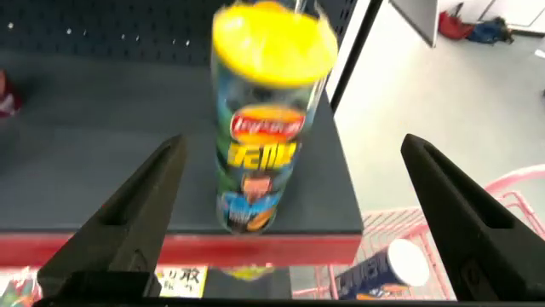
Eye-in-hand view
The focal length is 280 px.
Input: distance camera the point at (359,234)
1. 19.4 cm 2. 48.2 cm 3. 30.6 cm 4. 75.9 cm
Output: 3. 30.6 cm
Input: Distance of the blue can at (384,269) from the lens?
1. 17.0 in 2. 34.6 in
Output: 1. 17.0 in
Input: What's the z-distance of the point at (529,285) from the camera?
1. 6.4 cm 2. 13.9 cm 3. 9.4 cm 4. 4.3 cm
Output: 1. 6.4 cm
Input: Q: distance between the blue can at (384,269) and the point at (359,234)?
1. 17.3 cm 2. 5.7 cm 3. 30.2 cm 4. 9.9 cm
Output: 1. 17.3 cm
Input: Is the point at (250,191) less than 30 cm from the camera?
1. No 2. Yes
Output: 2. Yes
